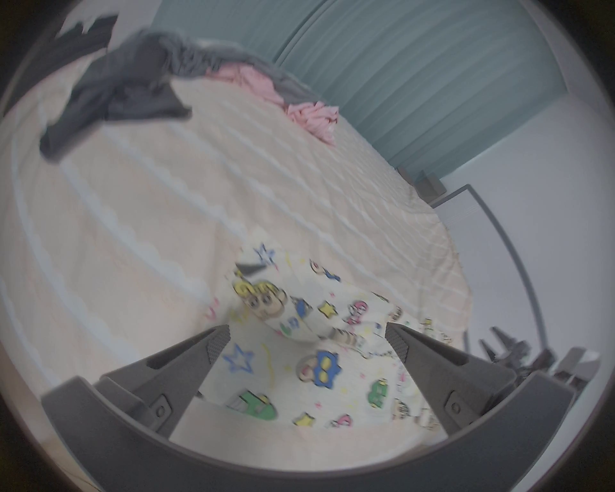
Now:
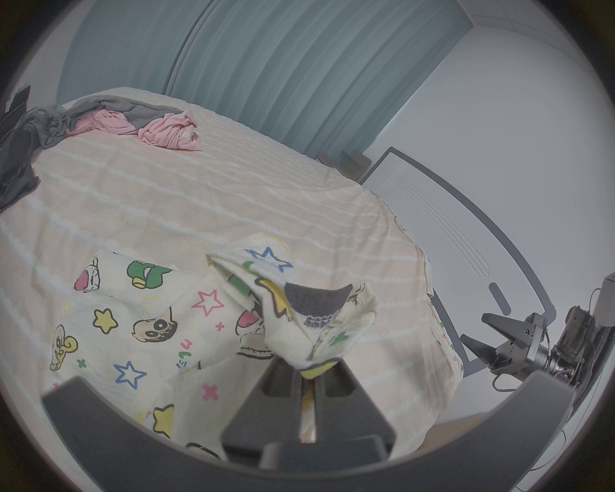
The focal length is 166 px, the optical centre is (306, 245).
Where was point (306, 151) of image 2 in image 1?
[390, 161]
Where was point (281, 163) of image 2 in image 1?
[382, 174]
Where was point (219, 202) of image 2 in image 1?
[363, 207]
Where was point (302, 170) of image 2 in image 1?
[395, 185]
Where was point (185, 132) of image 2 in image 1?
[331, 126]
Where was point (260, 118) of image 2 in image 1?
[358, 117]
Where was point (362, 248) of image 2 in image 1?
[434, 273]
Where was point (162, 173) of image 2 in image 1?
[321, 163]
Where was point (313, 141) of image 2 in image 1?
[399, 153]
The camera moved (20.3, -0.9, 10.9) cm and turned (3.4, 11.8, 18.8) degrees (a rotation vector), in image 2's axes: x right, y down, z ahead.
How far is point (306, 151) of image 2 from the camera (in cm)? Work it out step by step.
Same point in image 1: (390, 161)
Lens distortion: too large to triangulate
Estimated depth ≈ 140.6 cm
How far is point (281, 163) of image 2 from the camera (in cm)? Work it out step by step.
Same point in image 1: (382, 174)
Lens distortion: too large to triangulate
Estimated depth ≈ 70.2 cm
